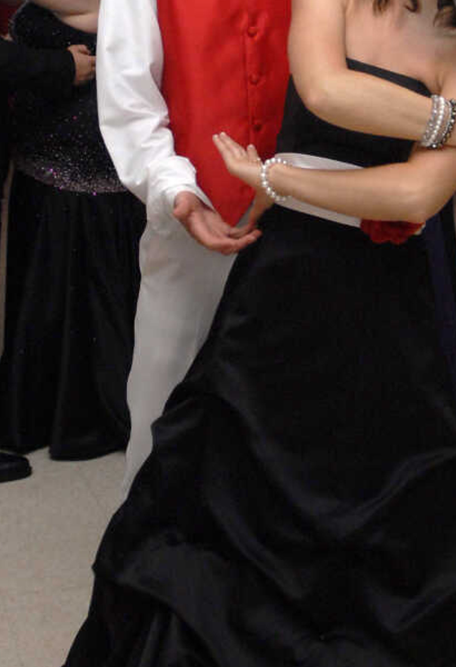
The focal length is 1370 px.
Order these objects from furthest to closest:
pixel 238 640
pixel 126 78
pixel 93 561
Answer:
1. pixel 93 561
2. pixel 126 78
3. pixel 238 640

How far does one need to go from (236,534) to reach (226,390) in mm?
209

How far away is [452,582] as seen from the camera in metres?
2.03

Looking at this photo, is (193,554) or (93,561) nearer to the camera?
(193,554)

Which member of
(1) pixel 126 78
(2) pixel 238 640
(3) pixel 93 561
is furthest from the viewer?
(3) pixel 93 561

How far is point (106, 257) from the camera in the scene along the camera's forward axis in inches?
146

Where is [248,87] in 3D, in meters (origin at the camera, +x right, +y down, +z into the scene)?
(0.04, -0.43, 2.35)

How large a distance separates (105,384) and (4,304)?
902 millimetres

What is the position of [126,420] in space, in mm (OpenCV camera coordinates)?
(-273, 234, 3712)

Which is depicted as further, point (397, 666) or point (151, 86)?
point (151, 86)

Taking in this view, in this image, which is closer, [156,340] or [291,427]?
[291,427]

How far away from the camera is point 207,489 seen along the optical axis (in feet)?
6.62

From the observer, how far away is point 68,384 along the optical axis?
12.2 feet

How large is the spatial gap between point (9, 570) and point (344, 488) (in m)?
1.28

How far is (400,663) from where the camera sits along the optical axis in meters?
1.99

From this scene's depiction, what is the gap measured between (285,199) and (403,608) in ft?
2.03

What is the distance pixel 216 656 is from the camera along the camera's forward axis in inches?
76.0

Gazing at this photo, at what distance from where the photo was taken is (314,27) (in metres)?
1.91

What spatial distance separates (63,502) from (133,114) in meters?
1.41

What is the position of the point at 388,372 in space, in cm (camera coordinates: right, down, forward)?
(24, 6, 201)

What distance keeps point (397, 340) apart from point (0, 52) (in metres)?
1.67

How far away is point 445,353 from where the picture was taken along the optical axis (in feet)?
7.66

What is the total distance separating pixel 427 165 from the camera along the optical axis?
189 cm
